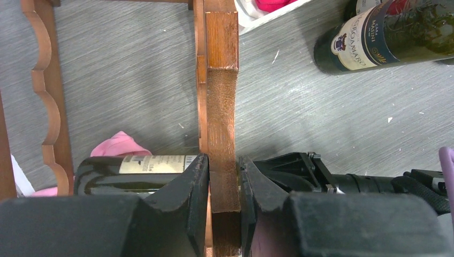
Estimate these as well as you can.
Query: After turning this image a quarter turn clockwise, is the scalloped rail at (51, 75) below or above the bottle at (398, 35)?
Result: above
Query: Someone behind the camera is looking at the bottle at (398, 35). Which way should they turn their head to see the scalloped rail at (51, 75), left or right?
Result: left
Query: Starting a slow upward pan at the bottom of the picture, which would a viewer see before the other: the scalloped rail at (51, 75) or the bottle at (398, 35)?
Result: the scalloped rail
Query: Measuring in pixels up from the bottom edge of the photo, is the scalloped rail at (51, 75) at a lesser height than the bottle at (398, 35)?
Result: yes
